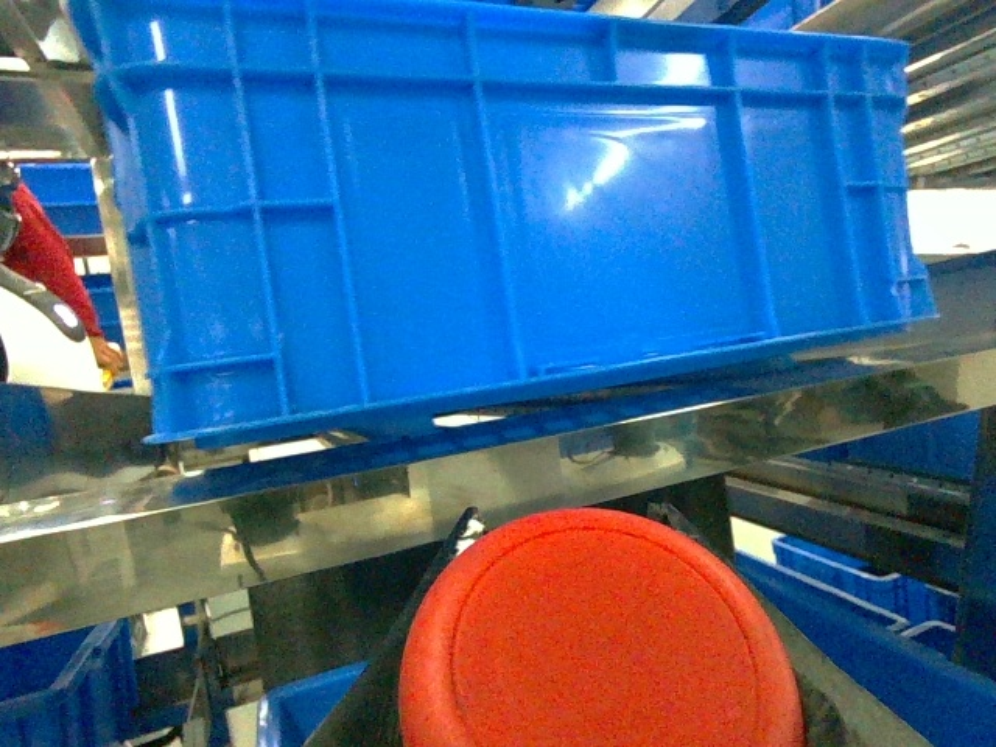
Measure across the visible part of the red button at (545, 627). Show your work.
Physical size ~ 3.7 cm
Opposite edges: (411, 627), (772, 627)
Size in pixels = 772 - 411 = 361 px
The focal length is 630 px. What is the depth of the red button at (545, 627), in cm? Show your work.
Depth = focal length * physical size / size in pixels = 630 * 3.7 / 361 = 6.5 cm
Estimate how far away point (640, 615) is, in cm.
6.6
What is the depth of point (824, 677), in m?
0.062
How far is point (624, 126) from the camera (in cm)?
27.7
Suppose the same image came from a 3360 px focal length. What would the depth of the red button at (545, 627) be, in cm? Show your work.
Depth = focal length * physical size / size in pixels = 3360 * 3.7 / 361 = 34.4 cm
